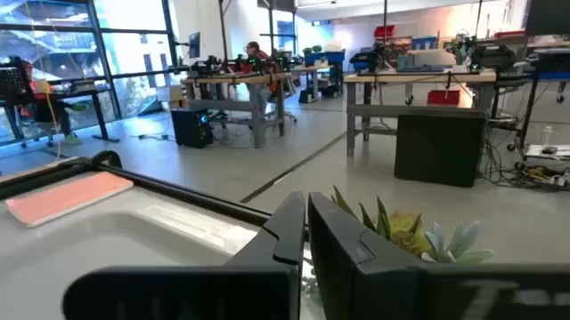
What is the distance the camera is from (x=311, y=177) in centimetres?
255.4

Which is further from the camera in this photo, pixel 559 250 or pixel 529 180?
pixel 529 180

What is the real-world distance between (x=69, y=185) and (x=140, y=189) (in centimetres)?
15.5

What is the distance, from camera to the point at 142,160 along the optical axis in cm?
311.4

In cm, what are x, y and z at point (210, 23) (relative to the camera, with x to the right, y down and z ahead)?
(-108.0, -202.4, 431.9)

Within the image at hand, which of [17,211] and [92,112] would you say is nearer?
[17,211]

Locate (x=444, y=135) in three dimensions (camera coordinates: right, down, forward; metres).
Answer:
(1.278, -0.180, 2.269)

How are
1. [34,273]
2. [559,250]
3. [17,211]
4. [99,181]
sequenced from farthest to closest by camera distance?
[559,250], [99,181], [17,211], [34,273]

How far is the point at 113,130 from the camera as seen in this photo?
419.9 centimetres

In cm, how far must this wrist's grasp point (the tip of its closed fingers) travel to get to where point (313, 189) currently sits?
225.0

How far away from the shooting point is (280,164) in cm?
281.7

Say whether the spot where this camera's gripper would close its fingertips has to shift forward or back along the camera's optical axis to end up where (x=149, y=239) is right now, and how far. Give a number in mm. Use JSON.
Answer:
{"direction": "forward", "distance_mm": 296}

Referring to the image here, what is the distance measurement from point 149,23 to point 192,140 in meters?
2.583

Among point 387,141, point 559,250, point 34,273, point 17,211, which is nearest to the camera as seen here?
point 34,273

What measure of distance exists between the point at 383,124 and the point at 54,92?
11.907 feet

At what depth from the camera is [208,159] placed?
3036mm

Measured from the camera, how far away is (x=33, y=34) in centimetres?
359.5

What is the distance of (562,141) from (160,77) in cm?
552.6

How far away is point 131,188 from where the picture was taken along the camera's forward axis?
58.4cm

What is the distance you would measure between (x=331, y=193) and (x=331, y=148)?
1.041m

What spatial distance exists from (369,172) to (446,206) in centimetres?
69.2

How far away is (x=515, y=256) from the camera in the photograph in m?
1.640

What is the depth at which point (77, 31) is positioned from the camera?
3.959m

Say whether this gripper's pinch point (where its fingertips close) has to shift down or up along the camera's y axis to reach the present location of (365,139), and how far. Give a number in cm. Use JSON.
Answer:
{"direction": "up", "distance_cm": 24.7}

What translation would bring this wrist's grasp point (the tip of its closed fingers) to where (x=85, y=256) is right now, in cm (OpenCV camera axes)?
(-27.0, 11.1, 26.8)

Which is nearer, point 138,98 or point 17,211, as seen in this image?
point 17,211

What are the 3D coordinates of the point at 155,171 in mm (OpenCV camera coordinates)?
(-1231, 123, 2794)
